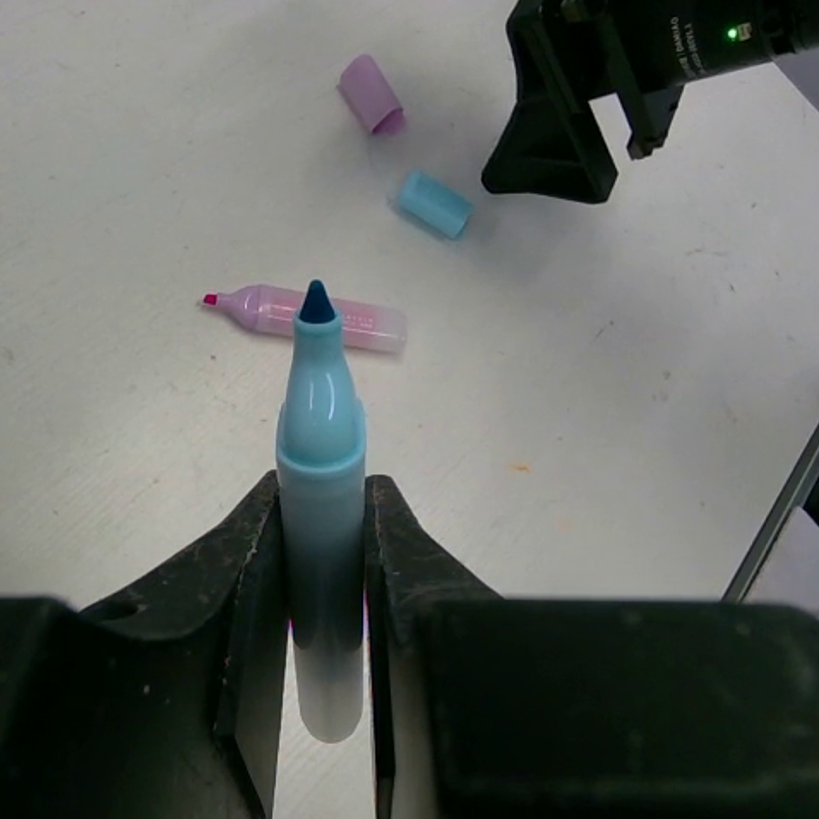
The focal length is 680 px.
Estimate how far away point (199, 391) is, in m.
0.32
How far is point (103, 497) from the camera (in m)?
0.29
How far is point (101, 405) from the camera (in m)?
0.30
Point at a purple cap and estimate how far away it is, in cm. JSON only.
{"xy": [372, 93], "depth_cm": 38.0}
